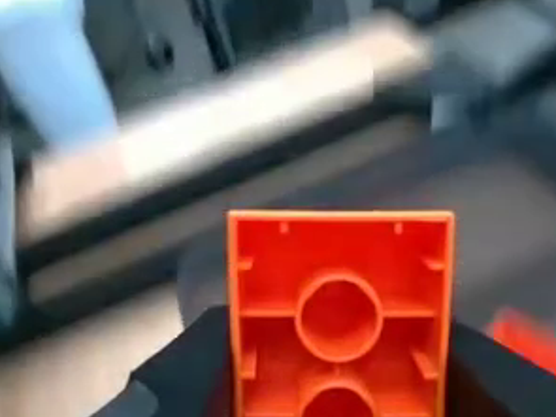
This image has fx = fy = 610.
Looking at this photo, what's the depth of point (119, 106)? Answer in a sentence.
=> The depth is 219.7 centimeters.
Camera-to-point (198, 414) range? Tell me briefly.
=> Depth: 6.6 centimeters.
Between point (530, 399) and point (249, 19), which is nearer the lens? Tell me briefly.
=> Should be point (530, 399).
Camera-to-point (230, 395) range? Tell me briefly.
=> 7.1 centimeters or so.
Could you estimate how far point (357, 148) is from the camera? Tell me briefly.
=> Roughly 37.4 centimeters.
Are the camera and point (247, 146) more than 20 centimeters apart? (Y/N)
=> Y.
